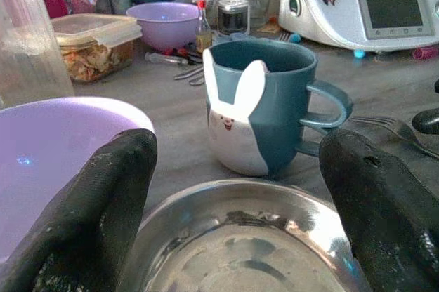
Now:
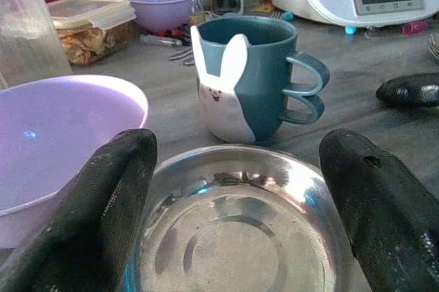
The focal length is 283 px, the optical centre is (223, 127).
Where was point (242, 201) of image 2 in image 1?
[257, 245]
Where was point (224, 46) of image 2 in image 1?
[240, 73]
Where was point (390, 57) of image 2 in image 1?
[402, 83]
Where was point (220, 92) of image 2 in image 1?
[232, 120]
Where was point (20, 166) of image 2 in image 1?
[10, 196]
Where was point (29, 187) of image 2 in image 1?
[19, 220]
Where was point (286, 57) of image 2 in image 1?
[306, 86]
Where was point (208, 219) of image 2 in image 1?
[218, 264]
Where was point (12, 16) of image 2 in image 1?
[14, 32]
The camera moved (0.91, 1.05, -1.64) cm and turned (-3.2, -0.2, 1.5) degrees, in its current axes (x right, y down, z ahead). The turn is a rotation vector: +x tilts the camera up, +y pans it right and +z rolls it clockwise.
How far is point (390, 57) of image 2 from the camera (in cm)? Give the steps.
Match in image 1: (402, 83)
Lens distortion: small
Without the rotation = (402, 83) rotated by (3.2, 0.2, -1.5) degrees = (404, 62)
Parallax in x = 404 - 390 = 14 px
Pixels from centre = 404 - 223 = 181 px
Depth = (focal length · move right - pixels from centre · move ahead) / parallax = (283 · 0.91 - 181 · (-1.64)) / 14 = (257.53 - (-296.84)) / 14 = 554.37 / 14 = 39.6 cm
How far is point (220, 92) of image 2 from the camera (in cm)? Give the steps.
Match in image 1: (232, 120)
Lens distortion: small
Without the rotation = (232, 120) rotated by (3.2, 0.2, -1.5) degrees = (233, 104)
Parallax in x = 233 - 220 = 13 px
Pixels from centre = 233 - 223 = 10 px
Depth = (focal length · move right - pixels from centre · move ahead) / parallax = (283 · 0.91 - 10 · (-1.64)) / 13 = (257.53 - (-16.4)) / 13 = 273.93 / 13 = 21.1 cm
